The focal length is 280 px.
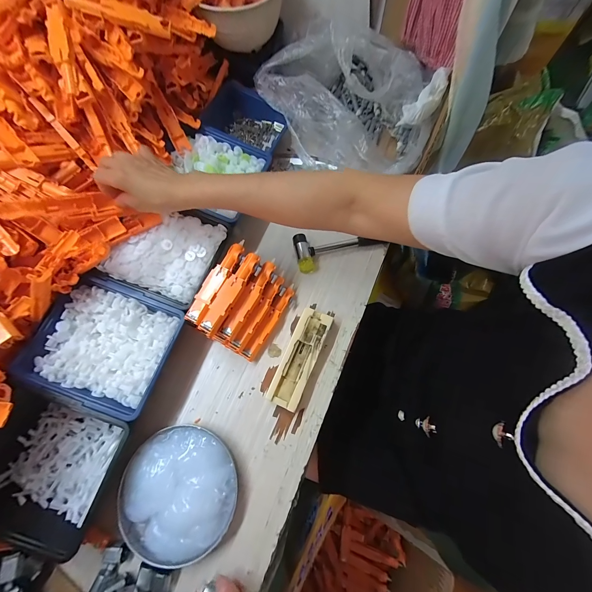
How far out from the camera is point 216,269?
0.366 meters

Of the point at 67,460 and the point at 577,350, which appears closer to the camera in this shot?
the point at 577,350

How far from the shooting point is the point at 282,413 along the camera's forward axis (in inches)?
14.84

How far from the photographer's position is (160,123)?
437 millimetres

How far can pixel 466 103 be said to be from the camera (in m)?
0.396

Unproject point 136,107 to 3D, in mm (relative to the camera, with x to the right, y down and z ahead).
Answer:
(-228, -269, 392)

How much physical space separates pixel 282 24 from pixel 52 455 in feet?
2.638

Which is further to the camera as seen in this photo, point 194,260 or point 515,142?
point 515,142

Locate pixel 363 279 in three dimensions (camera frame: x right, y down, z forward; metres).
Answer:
(0.106, -0.027, 0.434)

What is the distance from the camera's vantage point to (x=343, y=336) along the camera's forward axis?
0.408m

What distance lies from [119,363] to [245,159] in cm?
36.2

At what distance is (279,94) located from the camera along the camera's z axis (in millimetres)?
454

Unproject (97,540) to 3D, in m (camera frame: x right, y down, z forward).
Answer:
(-0.240, 0.296, 0.333)

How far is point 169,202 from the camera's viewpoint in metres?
0.327

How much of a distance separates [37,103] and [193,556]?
23.02 inches

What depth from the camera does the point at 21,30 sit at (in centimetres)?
34.7

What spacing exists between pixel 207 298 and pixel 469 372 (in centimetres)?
34.8

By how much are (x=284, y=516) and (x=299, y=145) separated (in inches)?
21.83

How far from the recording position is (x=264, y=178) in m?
0.314

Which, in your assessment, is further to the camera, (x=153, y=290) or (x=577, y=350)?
(x=153, y=290)

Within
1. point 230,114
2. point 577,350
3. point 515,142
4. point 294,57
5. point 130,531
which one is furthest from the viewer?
point 515,142

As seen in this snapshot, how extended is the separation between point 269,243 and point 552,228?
0.355 m

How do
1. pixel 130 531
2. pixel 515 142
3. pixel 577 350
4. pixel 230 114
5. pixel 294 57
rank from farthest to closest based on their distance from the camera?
pixel 515 142
pixel 230 114
pixel 294 57
pixel 130 531
pixel 577 350
